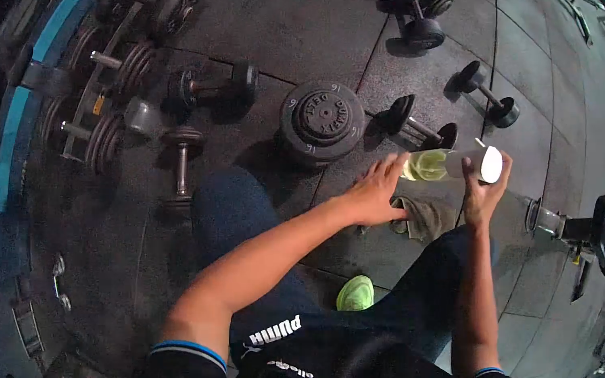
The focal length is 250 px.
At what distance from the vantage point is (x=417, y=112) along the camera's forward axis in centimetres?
73.7

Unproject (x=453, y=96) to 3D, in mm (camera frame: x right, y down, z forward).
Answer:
(534, -350, 742)

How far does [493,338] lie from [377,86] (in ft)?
2.456

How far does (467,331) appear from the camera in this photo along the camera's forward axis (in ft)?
0.981

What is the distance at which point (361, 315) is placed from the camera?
0.447 metres

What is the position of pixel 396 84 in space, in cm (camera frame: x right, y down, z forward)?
(29.8, -35.1, 72.9)

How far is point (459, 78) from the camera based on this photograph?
28.01 inches

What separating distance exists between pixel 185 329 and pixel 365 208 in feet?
0.997

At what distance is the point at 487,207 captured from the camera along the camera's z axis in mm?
331

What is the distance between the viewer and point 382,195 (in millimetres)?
396

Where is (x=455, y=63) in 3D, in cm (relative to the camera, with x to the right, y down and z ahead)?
(58.0, -51.0, 75.5)

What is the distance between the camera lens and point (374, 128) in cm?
74.2

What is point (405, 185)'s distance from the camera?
32.31 inches

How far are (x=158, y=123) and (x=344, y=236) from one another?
26.73 inches

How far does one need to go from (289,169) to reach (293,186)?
0.161 feet

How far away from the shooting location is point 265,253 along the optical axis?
0.337 metres

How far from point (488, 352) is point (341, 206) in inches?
14.23
